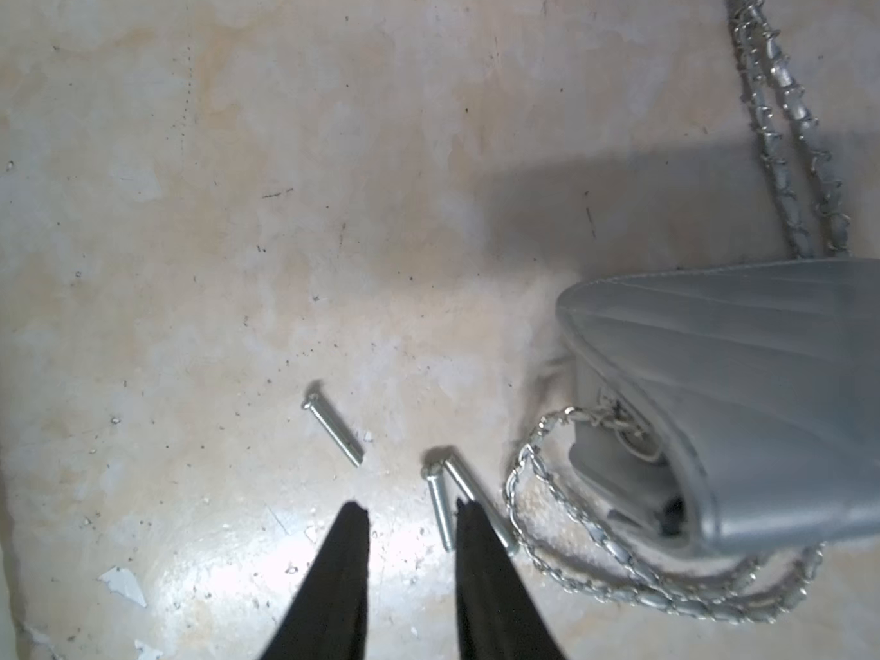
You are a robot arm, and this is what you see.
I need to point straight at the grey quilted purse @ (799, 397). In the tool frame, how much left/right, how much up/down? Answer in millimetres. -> 88 millimetres to the right, 26 millimetres up.
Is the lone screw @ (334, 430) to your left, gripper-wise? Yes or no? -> Yes.
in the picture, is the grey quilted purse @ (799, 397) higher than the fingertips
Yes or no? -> Yes.
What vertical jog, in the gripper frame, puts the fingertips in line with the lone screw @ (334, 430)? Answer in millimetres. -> 37 millimetres down.
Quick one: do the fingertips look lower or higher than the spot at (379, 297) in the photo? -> Lower.
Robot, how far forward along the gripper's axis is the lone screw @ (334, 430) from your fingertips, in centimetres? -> 6.6 centimetres.
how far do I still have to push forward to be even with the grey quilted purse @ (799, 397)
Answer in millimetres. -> 11 millimetres.
